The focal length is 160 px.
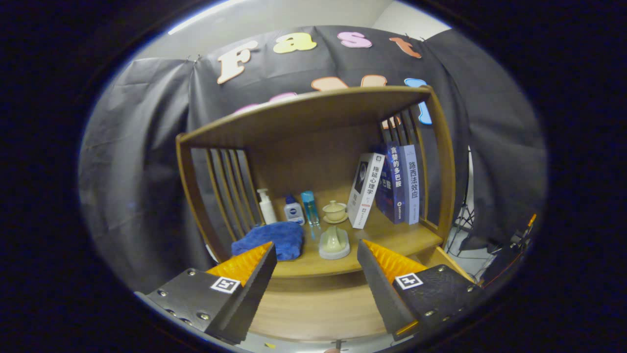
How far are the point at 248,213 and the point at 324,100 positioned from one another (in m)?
0.48

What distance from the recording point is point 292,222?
0.47 meters

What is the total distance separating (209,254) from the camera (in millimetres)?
619

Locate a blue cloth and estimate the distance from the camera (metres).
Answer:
(268, 236), 0.387 metres

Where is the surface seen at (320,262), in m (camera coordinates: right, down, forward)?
(0.010, 0.212, 0.334)

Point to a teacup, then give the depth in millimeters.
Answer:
[335,211], 508 millimeters

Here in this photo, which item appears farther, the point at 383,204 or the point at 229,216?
the point at 383,204

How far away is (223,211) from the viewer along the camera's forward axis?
0.37m

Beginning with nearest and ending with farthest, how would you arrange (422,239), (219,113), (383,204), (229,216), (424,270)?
(424,270) → (422,239) → (229,216) → (383,204) → (219,113)

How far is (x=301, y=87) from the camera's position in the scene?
23.36 inches

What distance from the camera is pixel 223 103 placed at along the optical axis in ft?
1.96

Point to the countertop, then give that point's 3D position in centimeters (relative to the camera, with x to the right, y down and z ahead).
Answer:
(392, 239), at (19.6, 16.7, 35.6)

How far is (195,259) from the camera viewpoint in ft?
1.75

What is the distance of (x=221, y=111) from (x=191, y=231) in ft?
2.25

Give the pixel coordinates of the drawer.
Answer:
(313, 309)

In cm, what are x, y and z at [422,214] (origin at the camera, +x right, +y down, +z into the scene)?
(29.7, 10.1, 37.1)

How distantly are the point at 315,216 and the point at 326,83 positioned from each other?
2.148ft

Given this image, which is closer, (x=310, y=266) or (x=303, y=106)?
(x=303, y=106)

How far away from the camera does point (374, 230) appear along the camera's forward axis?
42.7 centimetres

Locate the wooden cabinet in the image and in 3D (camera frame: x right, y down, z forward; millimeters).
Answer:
[313, 147], at (-10, -154, 590)

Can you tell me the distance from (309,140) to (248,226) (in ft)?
1.37

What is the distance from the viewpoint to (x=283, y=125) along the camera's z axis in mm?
393
